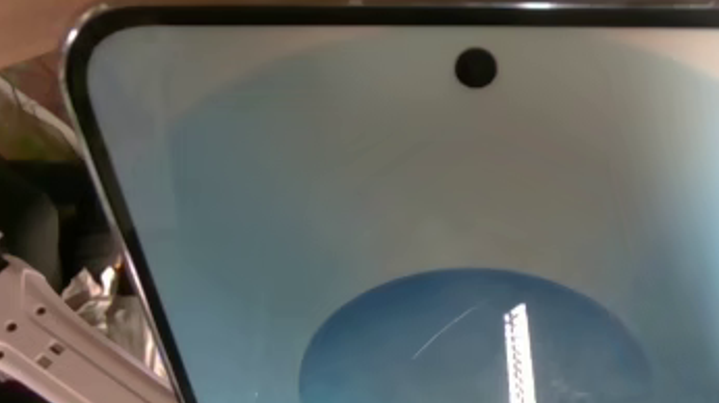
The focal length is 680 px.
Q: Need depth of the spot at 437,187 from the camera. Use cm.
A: around 6.2 cm
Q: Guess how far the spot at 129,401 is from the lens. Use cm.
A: around 46.2 cm
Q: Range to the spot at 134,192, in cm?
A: around 6.8 cm
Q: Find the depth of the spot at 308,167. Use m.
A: around 0.064 m
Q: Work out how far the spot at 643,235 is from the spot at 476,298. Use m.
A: around 0.018 m
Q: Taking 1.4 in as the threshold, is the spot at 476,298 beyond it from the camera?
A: yes
